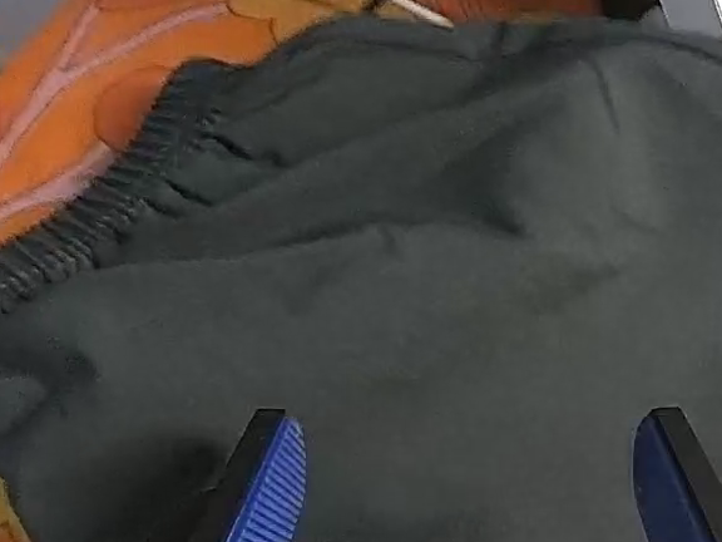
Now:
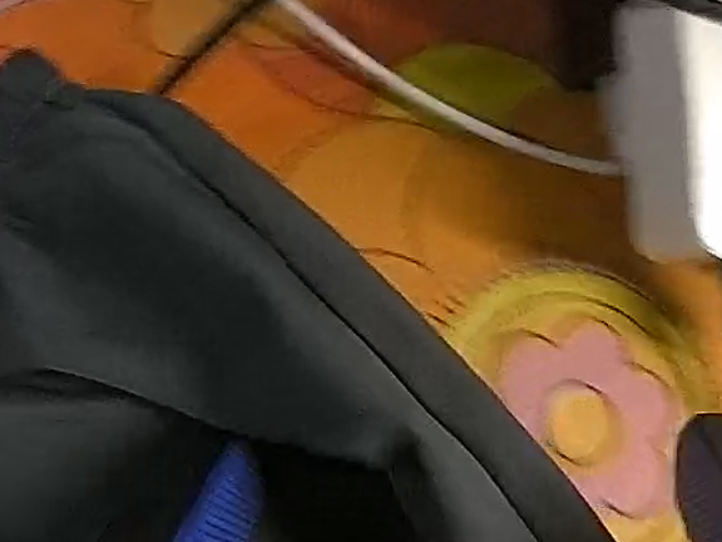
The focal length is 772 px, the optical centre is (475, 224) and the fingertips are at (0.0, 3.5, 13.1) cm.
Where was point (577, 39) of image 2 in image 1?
[610, 0]
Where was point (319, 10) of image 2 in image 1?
[421, 3]
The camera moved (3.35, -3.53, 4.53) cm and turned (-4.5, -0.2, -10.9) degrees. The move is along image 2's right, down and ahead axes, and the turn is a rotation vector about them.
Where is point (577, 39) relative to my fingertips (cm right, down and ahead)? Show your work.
In image 1: (610, 0)
Lens distortion: too large to triangulate
Depth ≈ 17.0 cm
Right of the camera = (x − centre x) × depth / focal length = (577 − 475) × 17.0 / 772 = 2.2 cm
Down from the camera = (y − centre y) × depth / focal length = (39 − 224) × 17.0 / 772 = -4.1 cm
Offset = (right, down, depth) − fingertips = (2.2, -4.1, 17.0) − (0.0, 3.5, 13.1) = (2.2, -7.6, 3.9) cm
Between the fingers? no
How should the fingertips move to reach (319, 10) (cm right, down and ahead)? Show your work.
In image 1: (421, 3)
Lens distortion: small
Without the rotation = (421, 3) rotated by (4.5, 0.2, 10.9) degrees = (472, -70)
Disparity in x = 472 − 319 = 153 px
Pixels from centre = 472 − 475 = -3 px
Depth = (focal length × move right − pixels from centre × move ahead) / disparity = (772 × 3.35 − (-3) × 4.53) / 153 = (2586.2 − (-13.59)) / 153 = 2599.79 / 153 = 17.0 cm
Right of the camera ≈ -3.6 cm
Down from the camera ≈ -4.9 cm
Offset = (right, down, depth) − fingertips = (-3.6, -4.9, 17.0) − (0.0, 3.5, 13.1) = (-3.6, -8.4, 3.9) cm
Between the fingers? no
